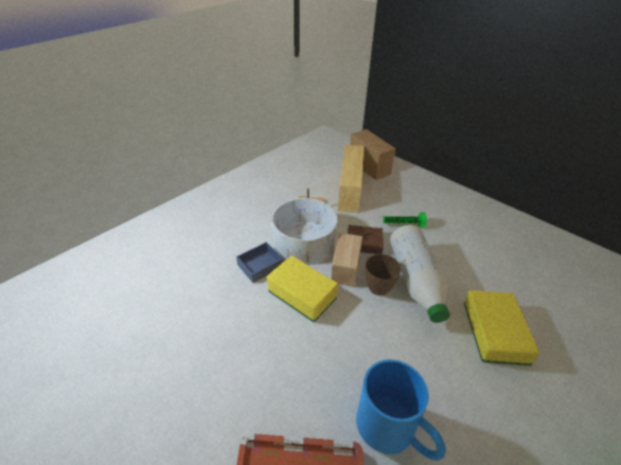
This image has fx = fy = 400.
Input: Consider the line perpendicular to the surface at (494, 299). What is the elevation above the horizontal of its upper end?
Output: About 90 deg
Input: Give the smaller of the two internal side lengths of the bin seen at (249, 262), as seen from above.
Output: About 5.0 cm
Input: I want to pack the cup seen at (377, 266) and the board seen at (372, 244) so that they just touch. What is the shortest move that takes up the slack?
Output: About 5.5 cm
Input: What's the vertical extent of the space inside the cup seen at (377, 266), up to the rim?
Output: About 4.6 cm
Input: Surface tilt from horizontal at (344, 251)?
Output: About 0 deg
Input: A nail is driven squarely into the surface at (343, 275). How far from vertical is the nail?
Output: About 90 deg
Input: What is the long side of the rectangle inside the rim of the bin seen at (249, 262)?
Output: About 6.0 cm
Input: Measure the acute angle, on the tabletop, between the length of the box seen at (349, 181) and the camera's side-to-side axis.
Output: About 82 deg
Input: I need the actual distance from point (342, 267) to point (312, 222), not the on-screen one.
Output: About 16.6 cm
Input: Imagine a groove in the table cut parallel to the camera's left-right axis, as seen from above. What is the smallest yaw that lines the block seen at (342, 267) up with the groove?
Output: About 79 deg
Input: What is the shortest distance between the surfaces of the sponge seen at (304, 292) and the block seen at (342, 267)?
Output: About 1.8 cm
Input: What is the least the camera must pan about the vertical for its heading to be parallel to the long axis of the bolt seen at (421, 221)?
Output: About 88 deg
